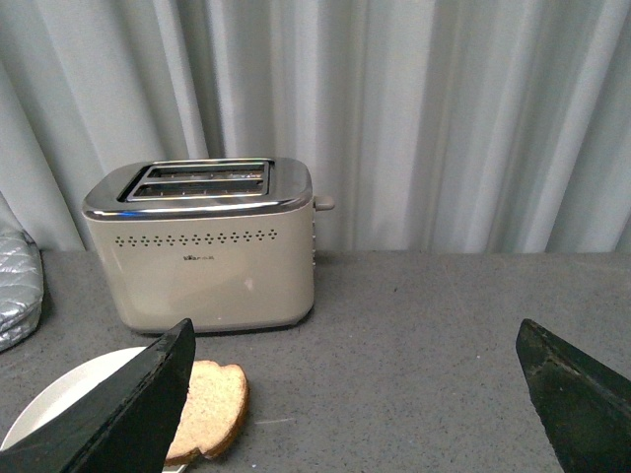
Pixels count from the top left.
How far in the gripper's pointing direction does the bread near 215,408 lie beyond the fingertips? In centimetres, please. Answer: 16.1
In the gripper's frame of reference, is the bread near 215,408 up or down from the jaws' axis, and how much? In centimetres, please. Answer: 24.7 down
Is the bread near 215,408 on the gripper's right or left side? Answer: left
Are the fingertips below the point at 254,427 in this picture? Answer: no
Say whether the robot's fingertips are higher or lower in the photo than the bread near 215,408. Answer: higher
